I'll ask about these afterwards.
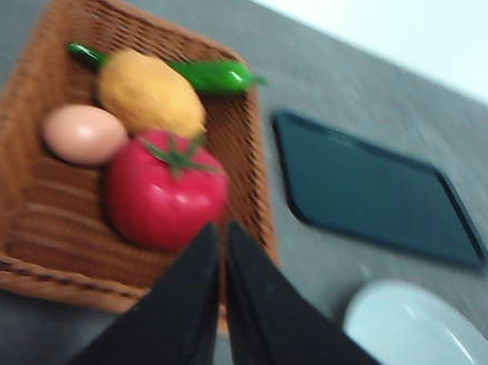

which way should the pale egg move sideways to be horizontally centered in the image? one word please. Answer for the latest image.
Right.

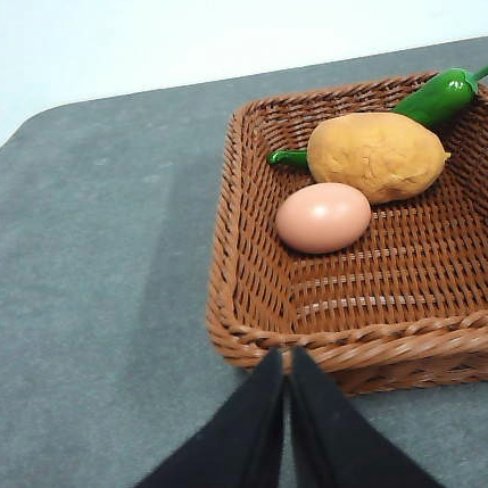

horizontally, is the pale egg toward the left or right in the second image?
Right.

